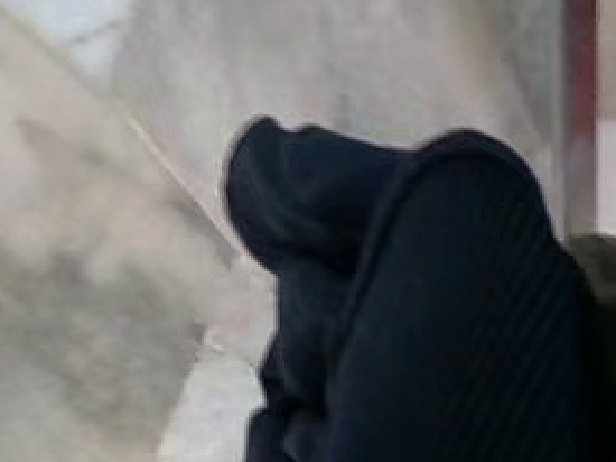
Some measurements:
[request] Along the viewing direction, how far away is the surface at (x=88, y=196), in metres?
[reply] About 0.687 meters.
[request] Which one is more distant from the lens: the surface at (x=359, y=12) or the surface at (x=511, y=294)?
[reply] The surface at (x=359, y=12).
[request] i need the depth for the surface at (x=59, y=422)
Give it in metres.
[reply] About 0.657 meters.
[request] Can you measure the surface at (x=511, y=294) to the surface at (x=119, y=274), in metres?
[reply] About 0.628 meters.
